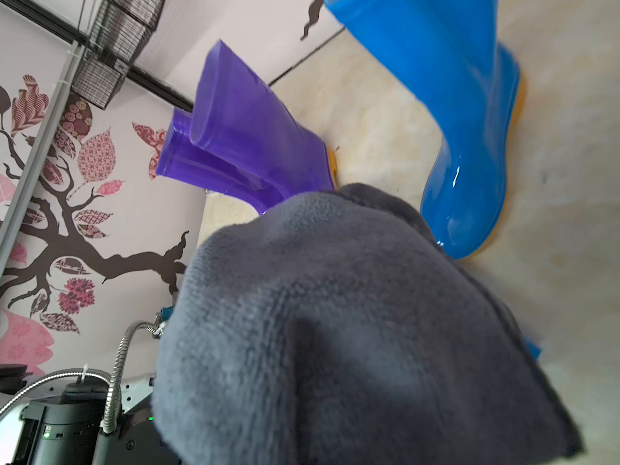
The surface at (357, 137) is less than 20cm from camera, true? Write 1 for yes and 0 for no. 0
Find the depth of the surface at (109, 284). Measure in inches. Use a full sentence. The surface at (109, 284) has a depth from the camera of 28.0in.
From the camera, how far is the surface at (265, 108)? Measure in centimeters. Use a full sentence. From the viewpoint of this photo, the surface at (265, 108) is 39.8cm away.
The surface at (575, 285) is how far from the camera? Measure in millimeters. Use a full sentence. The camera sees the surface at (575, 285) at a depth of 294mm.
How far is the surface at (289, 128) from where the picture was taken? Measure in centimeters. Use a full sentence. Along the camera's viewing axis, the surface at (289, 128) is 44.8cm out.
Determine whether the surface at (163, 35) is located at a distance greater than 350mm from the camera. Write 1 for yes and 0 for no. 1
